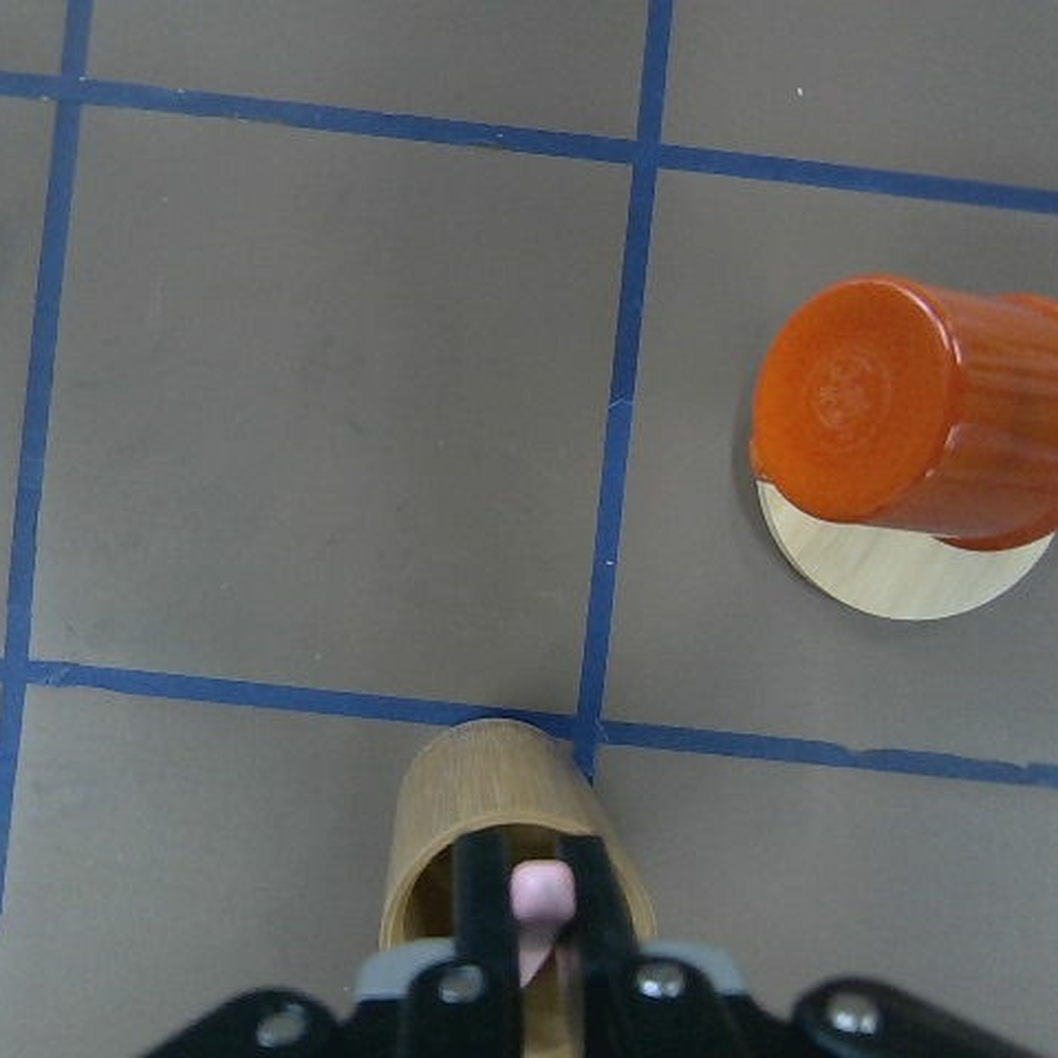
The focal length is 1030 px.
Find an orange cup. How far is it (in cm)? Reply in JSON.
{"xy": [957, 417], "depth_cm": 24.8}
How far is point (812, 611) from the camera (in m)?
0.425
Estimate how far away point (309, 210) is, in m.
0.418
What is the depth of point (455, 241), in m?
0.419
